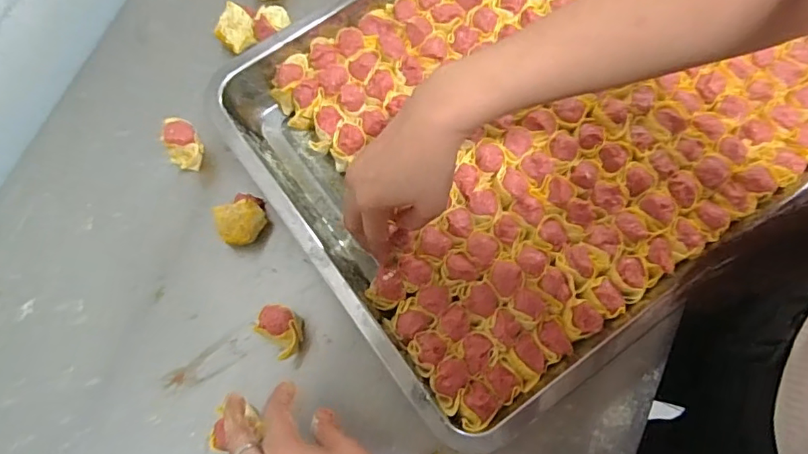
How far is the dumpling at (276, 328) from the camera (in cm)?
44.0
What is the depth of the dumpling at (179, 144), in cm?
48.2
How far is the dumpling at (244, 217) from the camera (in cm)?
46.9
